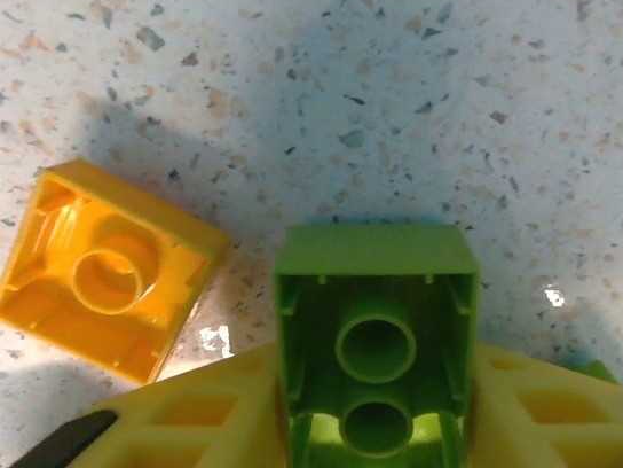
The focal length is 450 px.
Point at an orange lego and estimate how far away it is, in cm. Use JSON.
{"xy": [110, 266], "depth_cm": 8.4}
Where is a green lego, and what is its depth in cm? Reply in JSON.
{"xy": [375, 301], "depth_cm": 7.3}
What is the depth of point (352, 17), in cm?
7.9
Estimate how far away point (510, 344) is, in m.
0.097
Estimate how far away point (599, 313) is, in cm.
9.5
